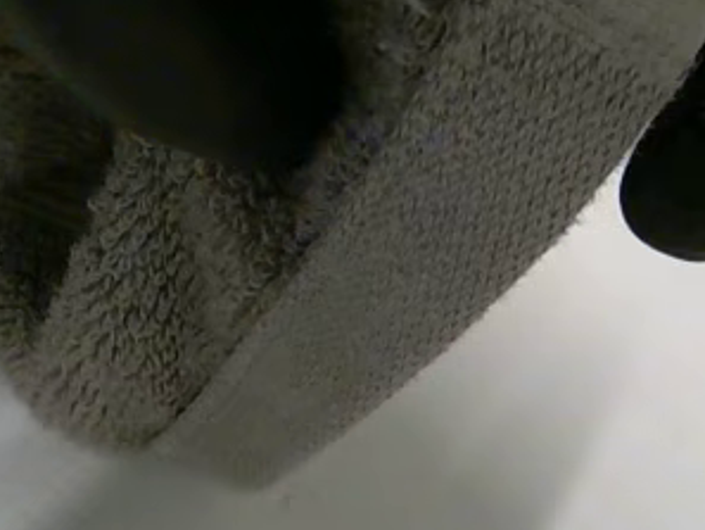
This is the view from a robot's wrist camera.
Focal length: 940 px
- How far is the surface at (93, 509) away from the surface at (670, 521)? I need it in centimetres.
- 13.4 centimetres.
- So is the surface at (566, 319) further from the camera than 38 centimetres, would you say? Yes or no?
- No.
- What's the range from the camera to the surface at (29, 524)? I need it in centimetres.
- 15.4 centimetres.
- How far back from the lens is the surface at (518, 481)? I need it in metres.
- 0.208 metres.
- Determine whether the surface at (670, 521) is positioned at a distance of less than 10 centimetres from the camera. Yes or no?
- No.
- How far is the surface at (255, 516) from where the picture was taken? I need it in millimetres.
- 172 millimetres.
